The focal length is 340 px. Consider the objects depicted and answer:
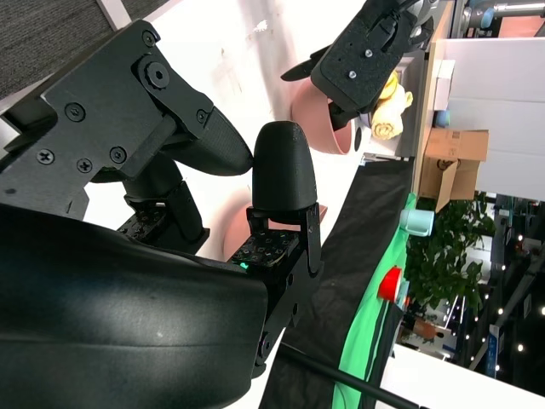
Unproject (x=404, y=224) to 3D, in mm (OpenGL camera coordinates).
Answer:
(383, -53, -995)

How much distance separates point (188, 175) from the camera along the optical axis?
31.0 cm

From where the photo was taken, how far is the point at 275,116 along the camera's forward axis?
43.6cm

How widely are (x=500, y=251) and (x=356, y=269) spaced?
470.8cm

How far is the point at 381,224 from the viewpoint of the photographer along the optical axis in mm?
976

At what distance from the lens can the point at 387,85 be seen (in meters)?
0.68

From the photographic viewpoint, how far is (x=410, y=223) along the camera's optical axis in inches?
38.89

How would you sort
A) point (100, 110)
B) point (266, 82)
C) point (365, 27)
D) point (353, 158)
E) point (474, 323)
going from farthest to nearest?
point (474, 323)
point (353, 158)
point (266, 82)
point (365, 27)
point (100, 110)

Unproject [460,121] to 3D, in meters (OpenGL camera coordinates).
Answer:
(1.041, 0.479, -1.870)

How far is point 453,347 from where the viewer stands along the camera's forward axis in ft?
14.93

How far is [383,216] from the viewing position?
0.99 metres

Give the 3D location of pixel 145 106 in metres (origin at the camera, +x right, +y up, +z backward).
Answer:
(-0.032, 0.025, -0.084)

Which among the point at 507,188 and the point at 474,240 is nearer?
the point at 507,188

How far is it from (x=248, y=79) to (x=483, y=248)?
4.71 m

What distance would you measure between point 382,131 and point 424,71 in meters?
1.04

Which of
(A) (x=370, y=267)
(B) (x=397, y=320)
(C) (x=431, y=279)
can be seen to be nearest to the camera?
(A) (x=370, y=267)

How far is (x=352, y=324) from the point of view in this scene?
2.836 feet

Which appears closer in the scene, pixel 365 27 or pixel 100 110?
pixel 100 110

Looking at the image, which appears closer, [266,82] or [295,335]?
[266,82]

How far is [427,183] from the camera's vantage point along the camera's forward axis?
1.88 m

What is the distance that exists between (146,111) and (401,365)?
2.23 meters

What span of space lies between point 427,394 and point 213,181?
2.05 meters

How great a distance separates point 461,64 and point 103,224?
197.2 cm
